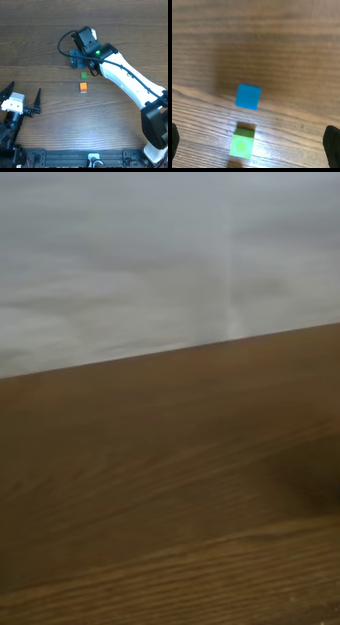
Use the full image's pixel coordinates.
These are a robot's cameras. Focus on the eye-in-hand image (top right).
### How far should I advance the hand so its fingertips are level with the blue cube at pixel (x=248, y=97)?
about 83 millimeters

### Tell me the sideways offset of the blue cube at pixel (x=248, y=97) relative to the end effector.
4 millimeters to the left

